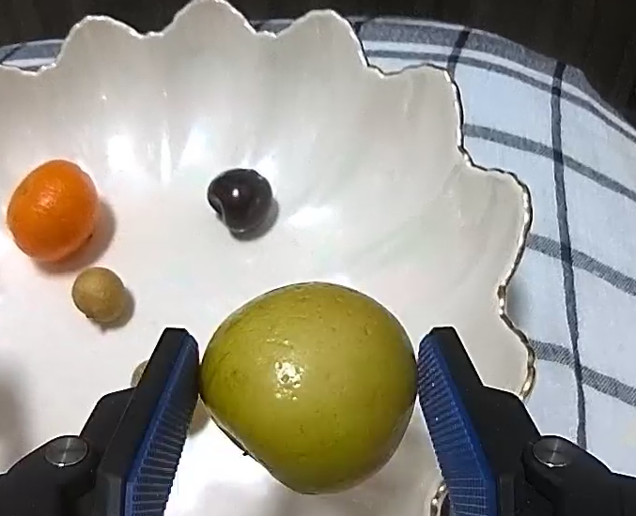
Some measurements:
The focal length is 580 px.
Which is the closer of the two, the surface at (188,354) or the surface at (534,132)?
surface at (188,354)
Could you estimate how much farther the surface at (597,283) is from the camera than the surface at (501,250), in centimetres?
4.9
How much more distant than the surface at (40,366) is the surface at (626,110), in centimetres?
52.7
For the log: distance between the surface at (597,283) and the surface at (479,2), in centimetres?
56.6
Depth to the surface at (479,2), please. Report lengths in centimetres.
66.9
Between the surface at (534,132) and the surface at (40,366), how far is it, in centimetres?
25.3
